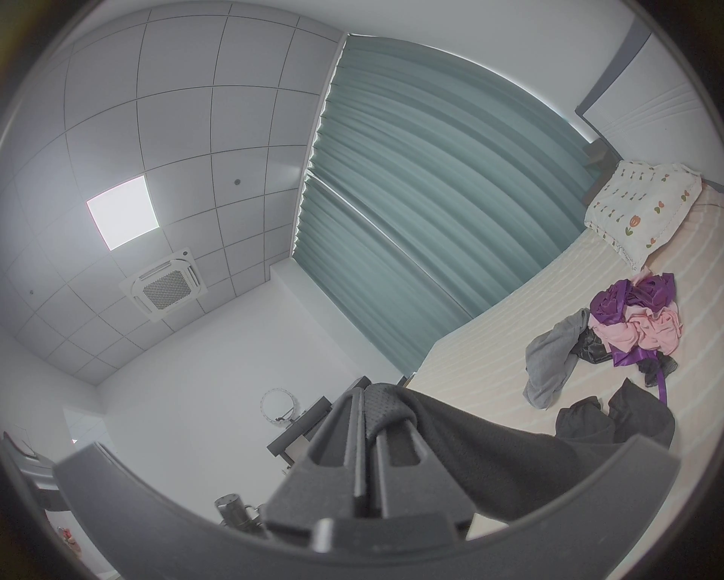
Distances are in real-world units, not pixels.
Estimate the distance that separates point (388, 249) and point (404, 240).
0.8 feet
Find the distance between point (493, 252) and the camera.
4.5 feet
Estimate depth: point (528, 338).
2.1 feet
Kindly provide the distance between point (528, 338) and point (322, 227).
8.2 feet
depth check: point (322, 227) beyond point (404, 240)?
yes
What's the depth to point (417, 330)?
7.7 feet
